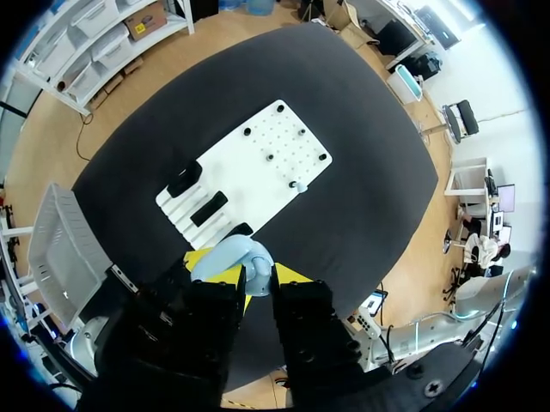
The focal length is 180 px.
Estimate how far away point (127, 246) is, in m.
0.268
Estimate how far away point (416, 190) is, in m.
0.381
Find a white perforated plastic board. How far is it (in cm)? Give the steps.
Location: (239, 169)
Endpoints: (216, 144), (272, 217)
Apparent span = √((272 - 216)² + (217 - 144)²) = 92 px
Physical span ≈ 15.8 cm
Distance from the camera = focal length × physical span / apparent span = 180 × 15.8 / 92 = 30.9 cm
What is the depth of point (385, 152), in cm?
35.9
